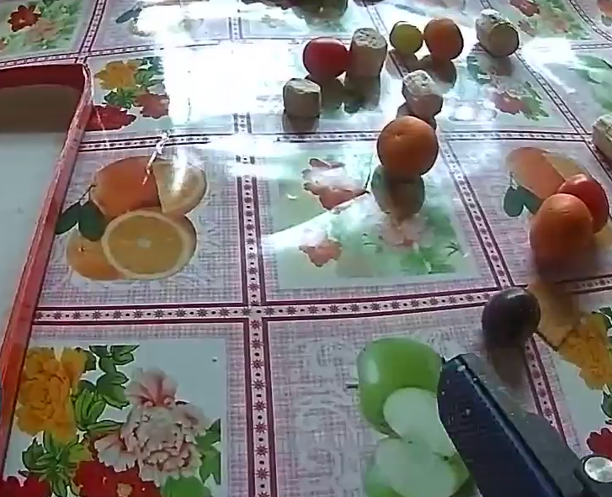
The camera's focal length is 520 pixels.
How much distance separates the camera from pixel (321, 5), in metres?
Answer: 0.431
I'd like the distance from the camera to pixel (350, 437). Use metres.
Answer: 0.194
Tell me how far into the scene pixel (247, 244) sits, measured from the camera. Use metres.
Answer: 0.252
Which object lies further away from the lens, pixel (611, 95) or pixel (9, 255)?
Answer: pixel (611, 95)
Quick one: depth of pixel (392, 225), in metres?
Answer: 0.267
